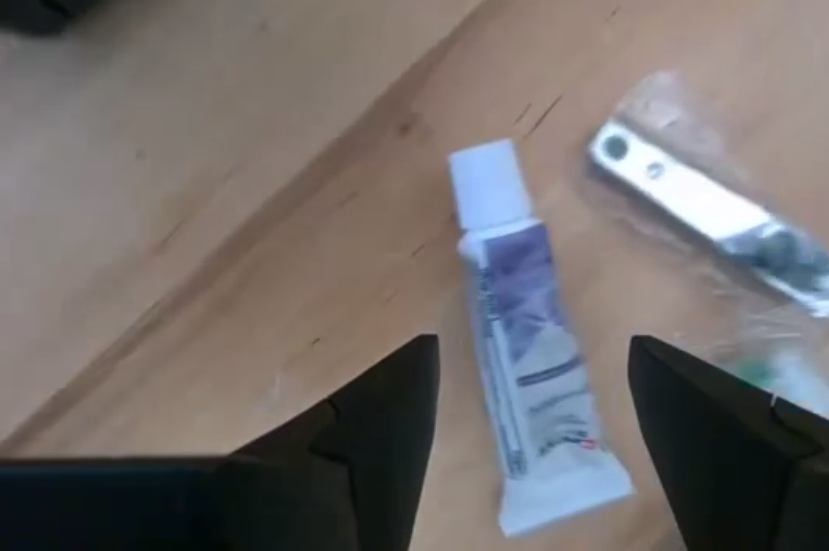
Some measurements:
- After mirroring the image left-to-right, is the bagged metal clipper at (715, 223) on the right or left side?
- Left
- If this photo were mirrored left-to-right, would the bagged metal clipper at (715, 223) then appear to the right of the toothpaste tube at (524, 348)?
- No
